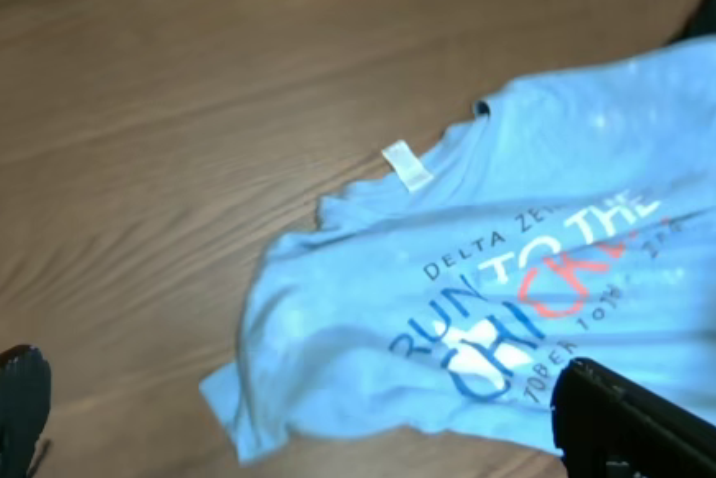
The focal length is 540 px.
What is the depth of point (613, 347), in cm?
46.9
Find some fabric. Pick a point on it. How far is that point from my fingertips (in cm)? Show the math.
Where the fingertips would meet: at (301, 376), depth ≈ 9.5 cm
Fabric: at (608, 237), depth ≈ 50.5 cm
Ahead = object depth - fingertip depth = 50.5 - 9.5 = 41.0 cm
Right of the fingertips ≈ 28.8 cm
Down from the fingertips ≈ 1.3 cm
Straight-line distance = sqrt(ahead^2 + right^2 + down^2) = sqrt(41.0^2 + 28.8^2 + 1.3^2) = 50.1 cm
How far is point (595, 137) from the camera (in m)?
0.54
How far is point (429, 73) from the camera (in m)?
0.54
